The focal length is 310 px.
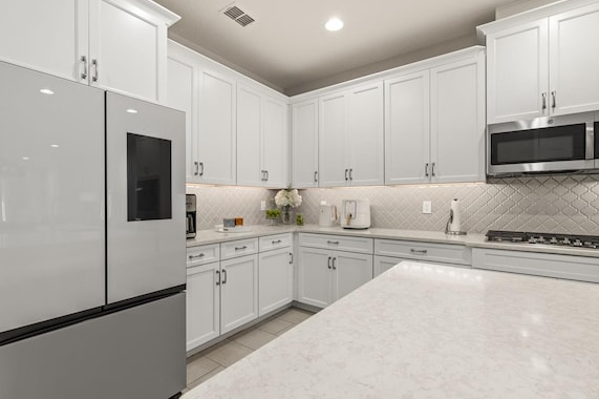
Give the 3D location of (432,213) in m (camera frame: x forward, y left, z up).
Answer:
(3.21, -1.35, -0.15)

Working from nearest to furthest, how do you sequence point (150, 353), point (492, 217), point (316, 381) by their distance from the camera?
point (316, 381) → point (150, 353) → point (492, 217)

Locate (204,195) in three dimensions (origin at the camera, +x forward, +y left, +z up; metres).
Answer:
(3.14, 0.99, 0.04)

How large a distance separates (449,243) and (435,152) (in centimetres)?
86

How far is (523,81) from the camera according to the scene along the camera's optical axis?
98.2 inches

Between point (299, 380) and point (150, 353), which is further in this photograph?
point (150, 353)

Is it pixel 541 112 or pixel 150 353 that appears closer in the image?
pixel 150 353

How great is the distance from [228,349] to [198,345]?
31cm

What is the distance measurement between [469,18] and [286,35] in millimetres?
1609

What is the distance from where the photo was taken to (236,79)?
310 cm

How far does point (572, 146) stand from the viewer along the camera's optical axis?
229 cm

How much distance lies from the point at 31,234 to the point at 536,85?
11.0 ft

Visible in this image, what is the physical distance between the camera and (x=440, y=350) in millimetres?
628

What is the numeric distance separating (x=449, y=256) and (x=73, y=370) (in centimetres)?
259

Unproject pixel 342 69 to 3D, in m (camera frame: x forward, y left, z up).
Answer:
(3.76, -0.51, 1.57)

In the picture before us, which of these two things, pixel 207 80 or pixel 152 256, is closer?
pixel 152 256

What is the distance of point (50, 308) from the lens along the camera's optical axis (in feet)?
4.37

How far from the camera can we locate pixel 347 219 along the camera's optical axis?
333cm

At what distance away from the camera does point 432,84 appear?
2.92m

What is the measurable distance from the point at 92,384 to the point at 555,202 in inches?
137

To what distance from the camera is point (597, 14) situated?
226 centimetres

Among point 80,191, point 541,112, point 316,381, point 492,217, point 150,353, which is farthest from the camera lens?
point 492,217

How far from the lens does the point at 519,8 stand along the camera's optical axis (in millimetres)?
2561
